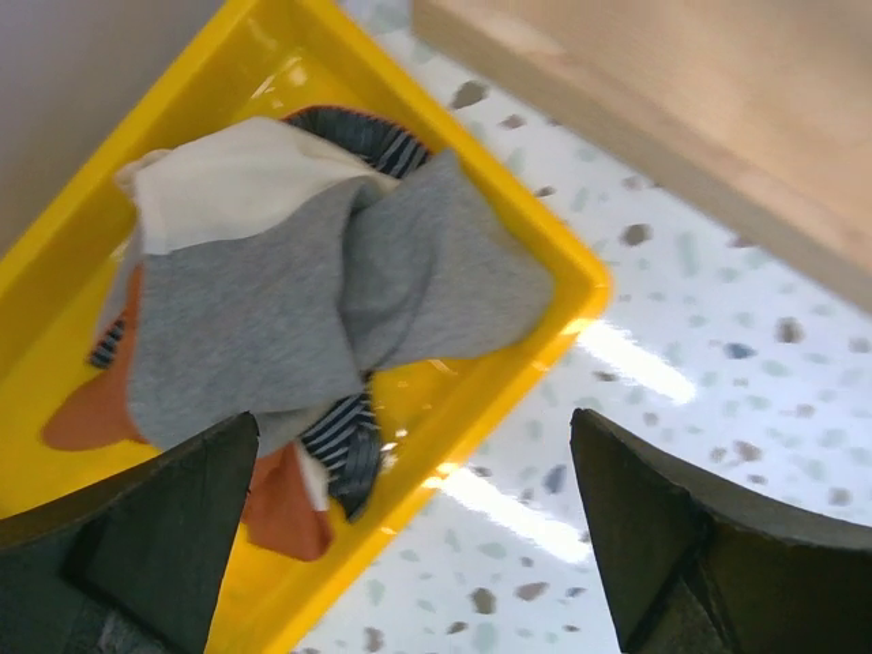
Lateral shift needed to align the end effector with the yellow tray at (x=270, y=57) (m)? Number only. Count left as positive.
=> 0.089
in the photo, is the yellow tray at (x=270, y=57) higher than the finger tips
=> yes
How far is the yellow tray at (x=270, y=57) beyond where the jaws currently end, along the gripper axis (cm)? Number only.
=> 23.4
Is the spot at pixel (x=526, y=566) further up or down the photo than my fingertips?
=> down
